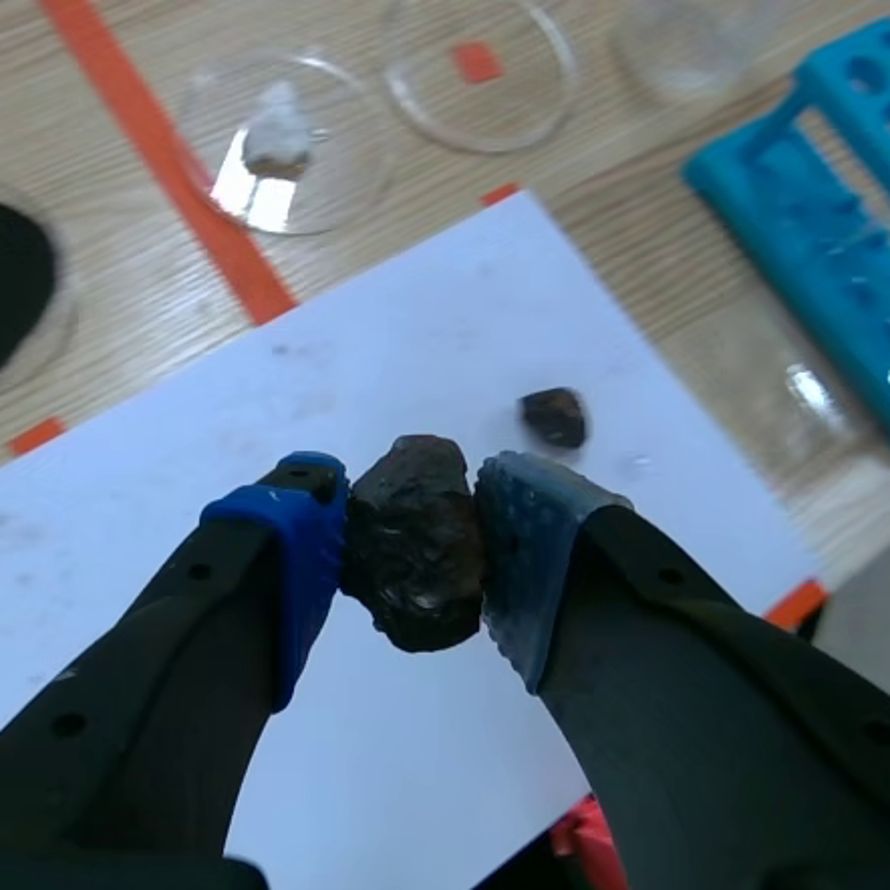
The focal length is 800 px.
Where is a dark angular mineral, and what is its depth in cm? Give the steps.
Location: (413, 552)
Endpoints: (347, 543), (480, 543)
Apparent span = 480 - 347 = 133 px
Actual span ~ 2.2 cm
Depth = focal length * actual span / apparent span = 800 * 2.2 / 133 = 13.2 cm
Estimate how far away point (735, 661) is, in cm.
8.2
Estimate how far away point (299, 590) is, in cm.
12.0
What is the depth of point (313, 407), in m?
0.304
